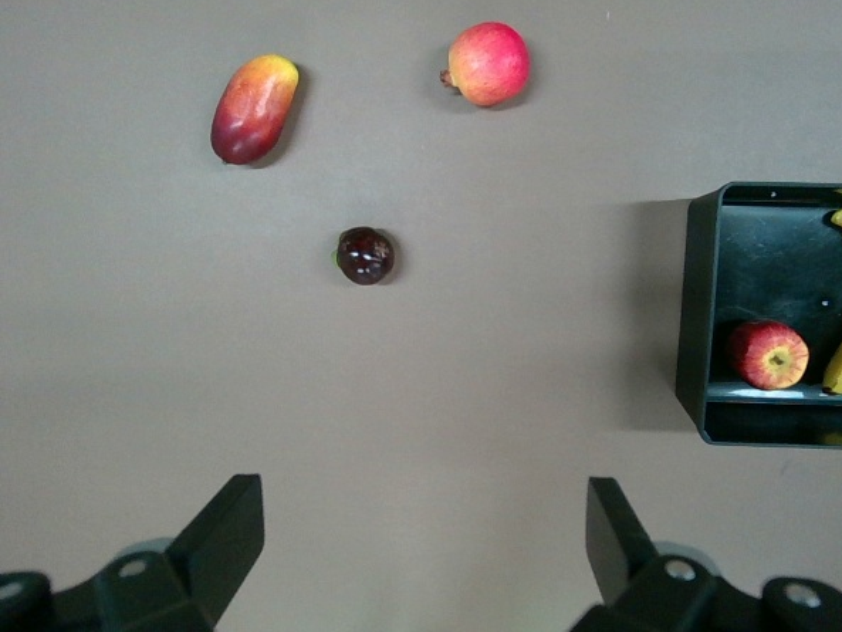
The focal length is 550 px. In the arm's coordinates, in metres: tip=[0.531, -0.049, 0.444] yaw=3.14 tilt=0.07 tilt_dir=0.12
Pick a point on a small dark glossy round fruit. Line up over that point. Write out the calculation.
Small dark glossy round fruit: at (364, 256)
Where the gripper would land: (476, 314)
Offset right in the image ≈ -0.111 m
Offset up in the image ≈ 0.068 m
Image right, in the arm's axes = (cos(yaw), sin(yaw)) = (cos(3.14), sin(3.14)) = (-1.000, 0.002)
Image up, in the arm's axes = (-sin(yaw), cos(yaw)) = (-0.002, -1.000)
Move = offset right · image right + offset up · image up = -0.111 · (-1.000, 0.002) + 0.068 · (-0.002, -1.000) = (0.111, -0.068) m
Target = tip + move = (0.531, -0.049) + (0.111, -0.068) = (0.642, -0.117) m
Length of the move = √(0.111² + (-0.068)²) = 0.130 m
Lined up already (within 0.02 m)? 0.130 ≥ 0.02, so no
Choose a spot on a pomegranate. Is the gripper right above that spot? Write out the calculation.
Pomegranate: at (487, 57)
Where the gripper would land: (476, 314)
Offset right in the image ≈ 0.017 m
Offset up in the image ≈ 0.250 m
Image right, in the arm's axes = (cos(yaw), sin(yaw)) = (cos(3.14), sin(3.14)) = (-1.000, 0.002)
Image up, in the arm's axes = (-sin(yaw), cos(yaw)) = (-0.002, -1.000)
Move = offset right · image right + offset up · image up = 0.017 · (-1.000, 0.002) + 0.250 · (-0.002, -1.000) = (-0.018, -0.250) m
Target = tip + move = (0.531, -0.049) + (-0.018, -0.250) = (0.513, -0.299) m
Length of the move = √((-0.018)² + (-0.250)²) = 0.251 m
Lined up (within 0.02 m)? 0.251 ≥ 0.02, so no
